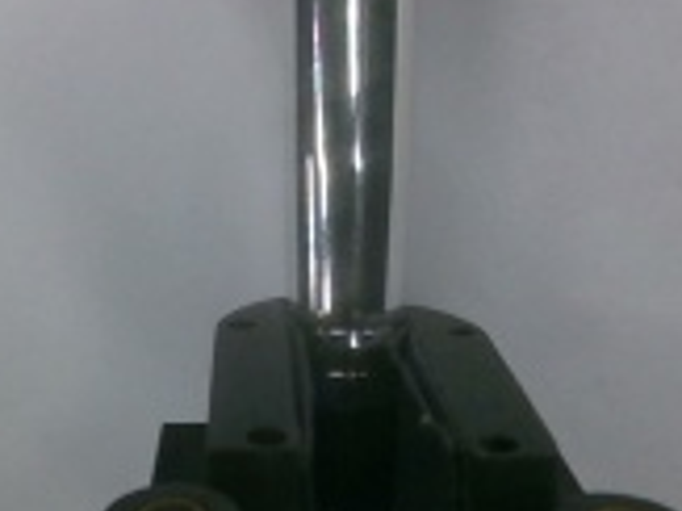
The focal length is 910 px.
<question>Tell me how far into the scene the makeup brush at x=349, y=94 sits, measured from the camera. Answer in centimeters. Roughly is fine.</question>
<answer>9 cm or so.</answer>
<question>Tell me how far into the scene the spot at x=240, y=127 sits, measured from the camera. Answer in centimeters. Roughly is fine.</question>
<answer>13 cm or so.</answer>
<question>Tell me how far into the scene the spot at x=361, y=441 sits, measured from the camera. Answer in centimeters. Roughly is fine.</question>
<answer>9 cm or so.</answer>
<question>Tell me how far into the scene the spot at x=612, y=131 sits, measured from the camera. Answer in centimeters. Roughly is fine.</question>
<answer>12 cm or so.</answer>
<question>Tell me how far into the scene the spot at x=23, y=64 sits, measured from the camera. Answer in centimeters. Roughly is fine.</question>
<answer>13 cm or so.</answer>
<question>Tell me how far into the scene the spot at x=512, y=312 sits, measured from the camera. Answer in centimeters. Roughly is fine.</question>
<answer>12 cm or so.</answer>
